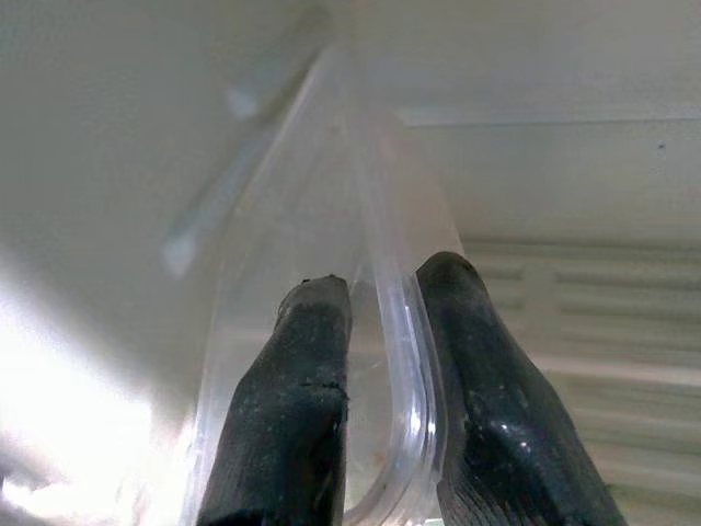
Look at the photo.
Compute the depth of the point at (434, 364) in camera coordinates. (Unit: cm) 7 cm.
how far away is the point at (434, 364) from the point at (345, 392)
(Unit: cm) 2 cm.
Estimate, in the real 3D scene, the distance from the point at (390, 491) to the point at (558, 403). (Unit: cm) 3 cm.
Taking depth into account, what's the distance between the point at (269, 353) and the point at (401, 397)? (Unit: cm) 2 cm.
